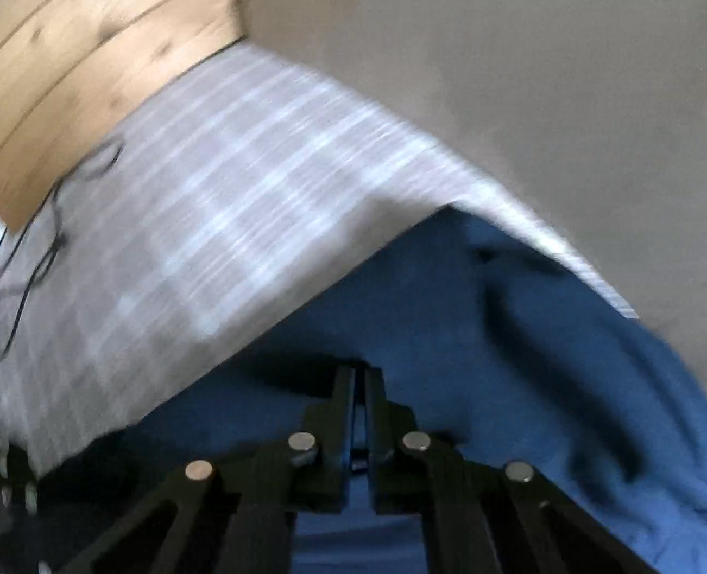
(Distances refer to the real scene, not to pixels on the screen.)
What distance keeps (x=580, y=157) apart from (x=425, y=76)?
4.45 inches

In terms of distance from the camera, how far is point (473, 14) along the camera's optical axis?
0.451ft

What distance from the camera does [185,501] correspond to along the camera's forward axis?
5.5 cm

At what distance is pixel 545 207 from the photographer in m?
0.192

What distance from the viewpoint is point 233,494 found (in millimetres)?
64

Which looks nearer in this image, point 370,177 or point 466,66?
point 466,66

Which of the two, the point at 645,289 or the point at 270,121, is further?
the point at 270,121

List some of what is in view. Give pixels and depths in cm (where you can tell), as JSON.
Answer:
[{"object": "thin black cable", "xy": [39, 268]}, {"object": "wooden panel", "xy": [71, 52]}, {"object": "pale plaster wall", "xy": [548, 89], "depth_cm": 14.0}]

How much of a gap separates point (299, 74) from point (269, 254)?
18.1 cm

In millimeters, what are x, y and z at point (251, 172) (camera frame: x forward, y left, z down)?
(223, 73, -81)

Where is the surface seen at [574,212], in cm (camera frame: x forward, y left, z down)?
(17.7, -13.9, -4.7)

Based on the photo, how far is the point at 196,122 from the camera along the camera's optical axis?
243 millimetres

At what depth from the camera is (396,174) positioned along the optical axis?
0.220 meters

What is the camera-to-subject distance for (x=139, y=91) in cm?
26.8

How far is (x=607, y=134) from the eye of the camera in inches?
5.10

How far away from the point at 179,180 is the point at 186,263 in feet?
0.239

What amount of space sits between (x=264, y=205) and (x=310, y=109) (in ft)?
0.314
